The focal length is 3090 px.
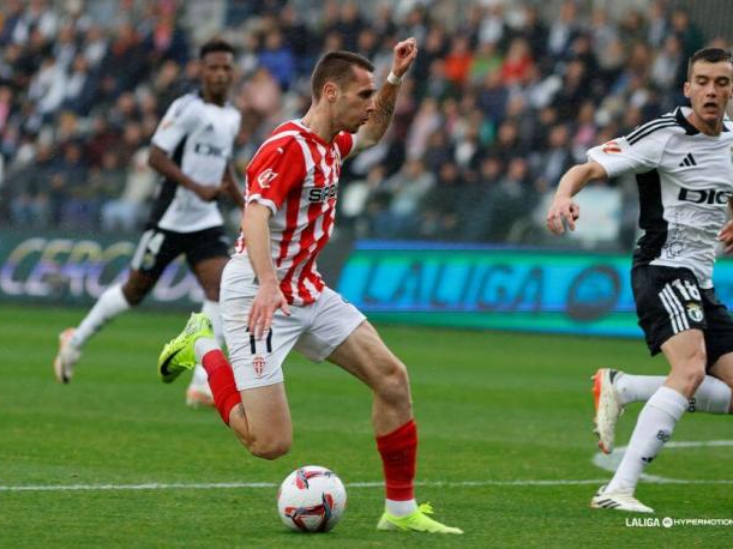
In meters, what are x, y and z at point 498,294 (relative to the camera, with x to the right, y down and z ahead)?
(1.71, 0.26, 40.03)

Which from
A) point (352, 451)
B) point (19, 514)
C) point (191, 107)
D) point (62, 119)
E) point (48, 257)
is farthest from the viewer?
point (62, 119)

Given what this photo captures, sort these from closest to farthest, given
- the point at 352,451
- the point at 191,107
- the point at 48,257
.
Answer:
the point at 352,451 → the point at 191,107 → the point at 48,257

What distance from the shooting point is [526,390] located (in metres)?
27.8

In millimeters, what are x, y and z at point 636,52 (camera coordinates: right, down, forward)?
(3786, -3121, 43413)

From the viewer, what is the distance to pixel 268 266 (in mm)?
13234

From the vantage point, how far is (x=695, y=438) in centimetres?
2241

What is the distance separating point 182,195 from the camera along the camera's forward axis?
2473 centimetres

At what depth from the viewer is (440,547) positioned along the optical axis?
13.2 m

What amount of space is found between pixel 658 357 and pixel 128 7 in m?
24.2

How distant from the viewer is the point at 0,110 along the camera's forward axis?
53239 millimetres

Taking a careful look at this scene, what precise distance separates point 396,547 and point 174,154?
469 inches

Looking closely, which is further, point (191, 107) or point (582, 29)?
point (582, 29)

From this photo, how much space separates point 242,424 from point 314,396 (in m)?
11.7

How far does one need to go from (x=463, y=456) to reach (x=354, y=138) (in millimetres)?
4461

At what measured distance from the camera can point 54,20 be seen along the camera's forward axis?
5574 cm

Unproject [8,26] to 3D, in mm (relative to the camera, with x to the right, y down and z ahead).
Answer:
(-6477, -4488, 56051)

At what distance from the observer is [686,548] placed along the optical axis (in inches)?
526

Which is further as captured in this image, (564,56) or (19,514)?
(564,56)

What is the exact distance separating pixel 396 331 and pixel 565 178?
79.4ft

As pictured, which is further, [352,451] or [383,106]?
[352,451]

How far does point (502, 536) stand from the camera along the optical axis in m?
13.8

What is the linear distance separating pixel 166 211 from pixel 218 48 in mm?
1645
